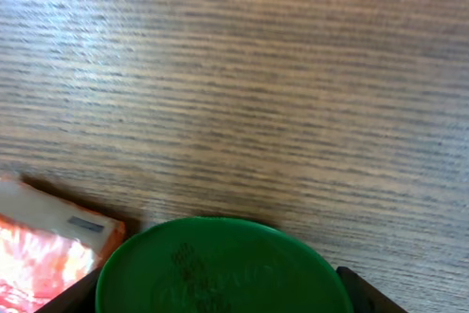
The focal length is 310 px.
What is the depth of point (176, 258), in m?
0.08
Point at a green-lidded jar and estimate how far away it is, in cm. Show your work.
Pixel: (211, 279)
Opposite edges: (99, 279), (338, 279)
Size in the image = 338 - 99 = 239 px
Physical size ≈ 5.9 cm
Distance = focal length * physical size / size in the image = 310 * 5.9 / 239 = 7.7 cm
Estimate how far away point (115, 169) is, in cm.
11.6
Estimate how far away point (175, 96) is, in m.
0.11
